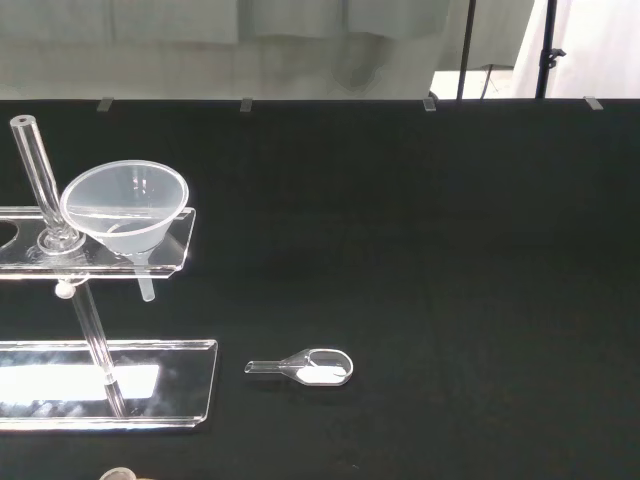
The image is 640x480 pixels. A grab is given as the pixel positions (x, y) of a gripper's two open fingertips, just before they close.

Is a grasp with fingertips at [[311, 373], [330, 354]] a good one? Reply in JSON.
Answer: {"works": false, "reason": "slips"}

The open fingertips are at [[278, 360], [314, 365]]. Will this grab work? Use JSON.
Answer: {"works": false, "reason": "finger_hits_object"}

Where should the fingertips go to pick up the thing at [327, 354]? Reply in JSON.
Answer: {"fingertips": [[321, 343], [322, 386]]}

